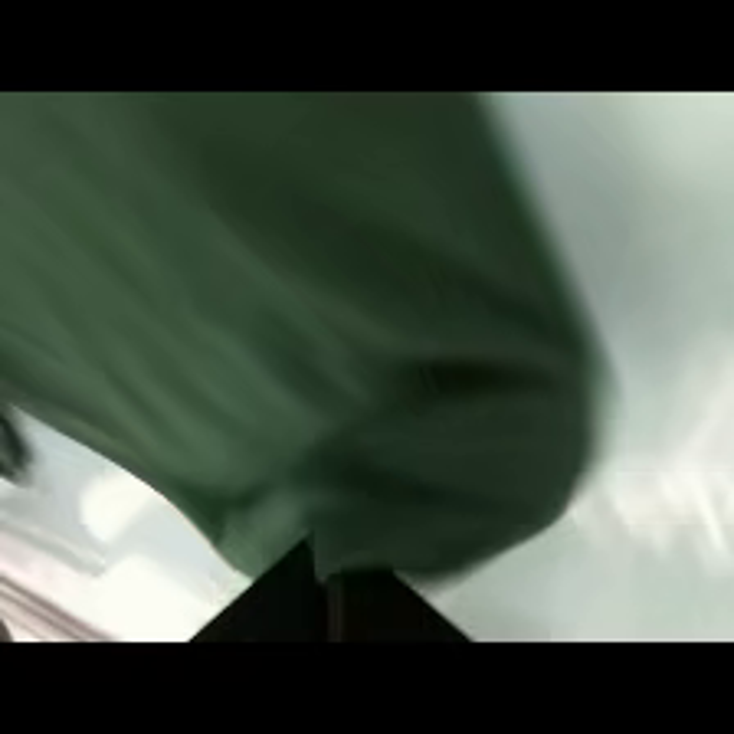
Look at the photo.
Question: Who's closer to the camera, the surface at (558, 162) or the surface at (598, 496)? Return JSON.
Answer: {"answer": "surface at (558, 162)"}

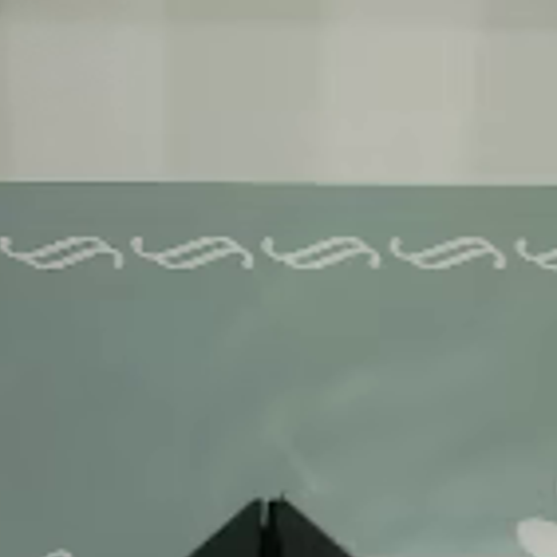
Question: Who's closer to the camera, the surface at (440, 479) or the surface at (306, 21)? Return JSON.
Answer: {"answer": "surface at (306, 21)"}

